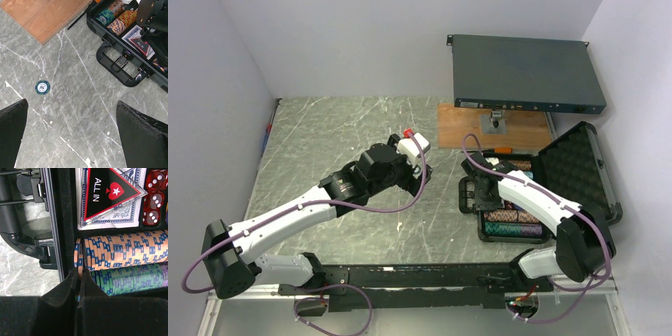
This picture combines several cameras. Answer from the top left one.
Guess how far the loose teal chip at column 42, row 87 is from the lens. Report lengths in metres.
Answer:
0.405 metres.
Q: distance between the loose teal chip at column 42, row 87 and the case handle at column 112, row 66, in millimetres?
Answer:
192 millimetres.
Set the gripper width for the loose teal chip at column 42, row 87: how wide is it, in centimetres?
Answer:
4.2 centimetres.
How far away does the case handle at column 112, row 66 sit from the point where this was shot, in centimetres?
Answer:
38.9 centimetres.
